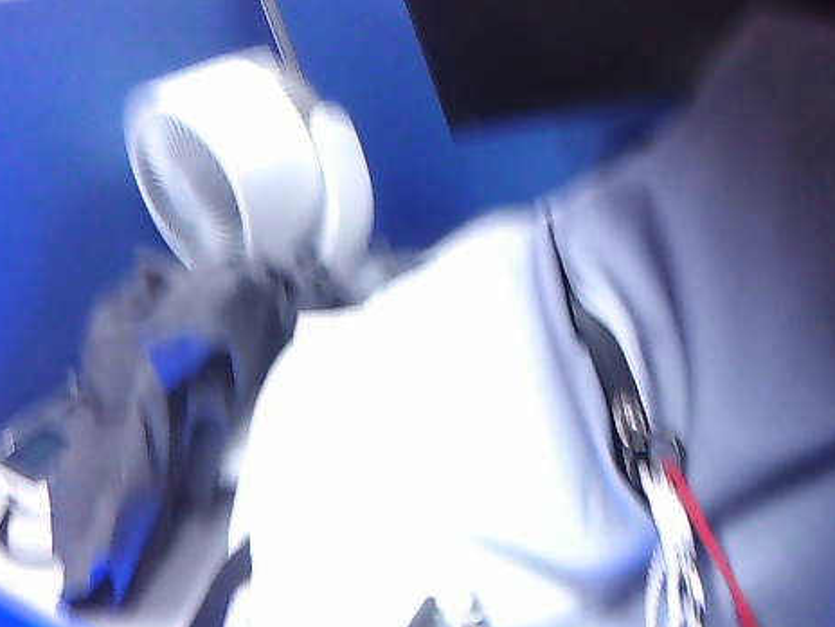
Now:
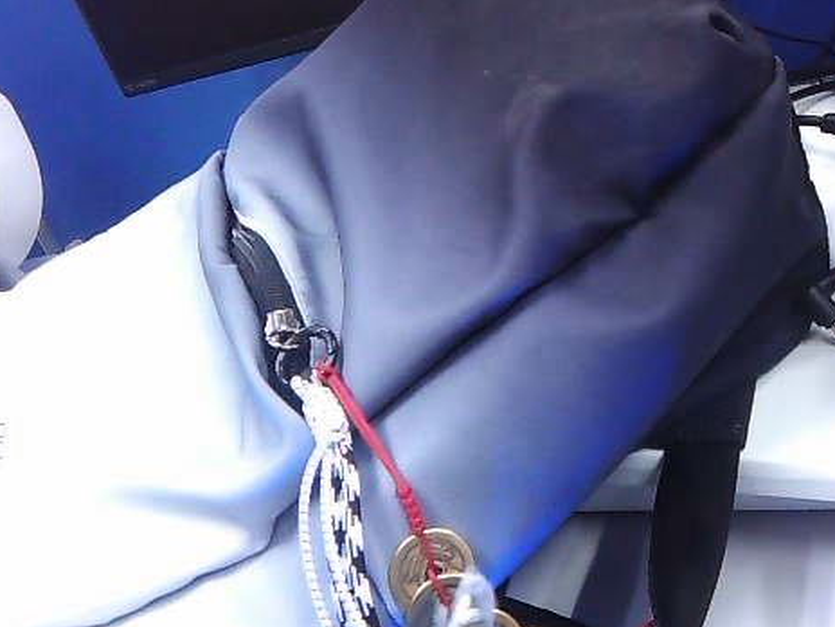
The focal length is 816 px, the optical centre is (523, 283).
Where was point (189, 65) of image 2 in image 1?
[511, 118]
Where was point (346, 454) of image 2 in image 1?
[691, 562]
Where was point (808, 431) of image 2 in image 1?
out of view
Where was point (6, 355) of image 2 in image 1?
[370, 382]
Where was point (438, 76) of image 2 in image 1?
[787, 194]
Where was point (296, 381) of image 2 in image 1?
[645, 482]
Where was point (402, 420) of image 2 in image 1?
[741, 534]
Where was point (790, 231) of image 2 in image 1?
out of view
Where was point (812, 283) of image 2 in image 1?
out of view
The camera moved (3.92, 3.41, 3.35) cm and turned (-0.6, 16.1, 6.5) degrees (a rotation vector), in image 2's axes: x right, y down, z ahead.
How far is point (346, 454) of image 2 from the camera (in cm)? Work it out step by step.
In image 1: (691, 562)
Lens distortion: small
With the camera's turn undone = (691, 562) rotated by (0.6, -16.1, -6.5) degrees = (489, 539)
Parallax in x = 489 - 346 = 143 px
Pixels from centre = 489 - 523 = -34 px
Depth = (focal length * move right - pixels from centre * move ahead) / parallax = (816 * 3.92 - (-34) * 3.35) / 143 = (3198.72 - (-113.9)) / 143 = 3312.62 / 143 = 23.2 cm
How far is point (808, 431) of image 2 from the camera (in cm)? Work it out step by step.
In image 1: out of view, so can't triangulate
Estimated depth: about 29.0 cm
